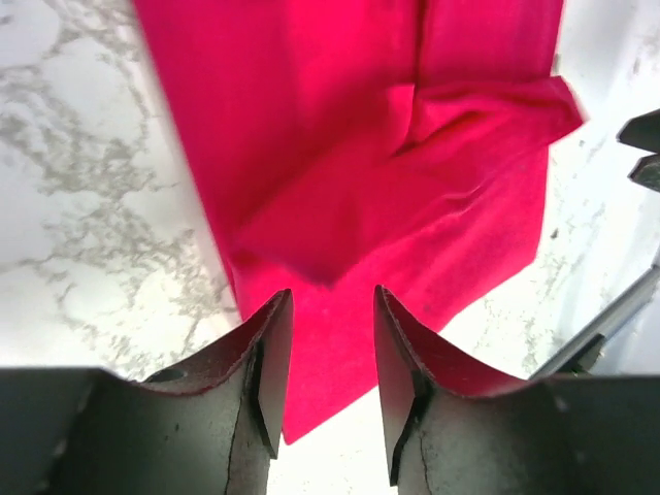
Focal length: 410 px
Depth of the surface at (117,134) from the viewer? 13.5 cm
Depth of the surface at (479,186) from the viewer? 21.1 cm
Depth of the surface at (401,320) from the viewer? 11.2 cm
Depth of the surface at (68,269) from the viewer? 14.3 cm
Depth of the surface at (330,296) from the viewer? 21.0 cm
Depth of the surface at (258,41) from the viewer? 14.4 cm
